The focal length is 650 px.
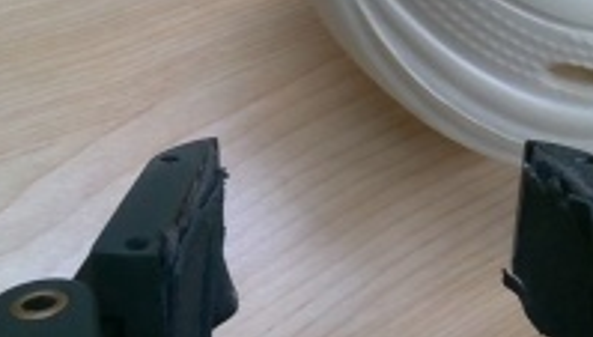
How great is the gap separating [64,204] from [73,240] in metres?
0.011

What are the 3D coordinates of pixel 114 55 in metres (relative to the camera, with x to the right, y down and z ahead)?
(-0.056, -0.035, 0.202)

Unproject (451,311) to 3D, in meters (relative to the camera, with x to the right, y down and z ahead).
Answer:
(0.045, 0.041, 0.185)

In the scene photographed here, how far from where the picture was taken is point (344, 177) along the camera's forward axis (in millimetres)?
197

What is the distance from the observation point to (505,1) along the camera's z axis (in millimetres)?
127

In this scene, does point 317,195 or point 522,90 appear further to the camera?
point 317,195

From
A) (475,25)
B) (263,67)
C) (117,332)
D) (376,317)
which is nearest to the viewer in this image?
(117,332)

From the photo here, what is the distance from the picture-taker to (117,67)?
20.0 cm

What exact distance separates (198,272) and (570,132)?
10.5cm

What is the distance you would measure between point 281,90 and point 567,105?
90 mm

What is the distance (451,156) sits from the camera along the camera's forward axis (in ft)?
0.673

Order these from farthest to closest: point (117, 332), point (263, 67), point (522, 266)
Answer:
point (263, 67)
point (522, 266)
point (117, 332)

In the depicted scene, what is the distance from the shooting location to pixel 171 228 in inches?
3.12

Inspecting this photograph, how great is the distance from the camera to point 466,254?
0.193m

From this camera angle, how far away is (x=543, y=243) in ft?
0.304

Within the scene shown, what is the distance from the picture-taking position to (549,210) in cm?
9.1

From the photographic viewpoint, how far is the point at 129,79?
0.655 ft

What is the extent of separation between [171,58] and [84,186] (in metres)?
0.049

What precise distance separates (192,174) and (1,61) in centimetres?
13.0

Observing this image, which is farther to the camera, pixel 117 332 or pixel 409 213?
pixel 409 213

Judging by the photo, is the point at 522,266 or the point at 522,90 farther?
the point at 522,90

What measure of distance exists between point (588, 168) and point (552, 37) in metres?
0.049

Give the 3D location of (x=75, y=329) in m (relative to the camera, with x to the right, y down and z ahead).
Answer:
(-0.023, 0.017, 0.067)
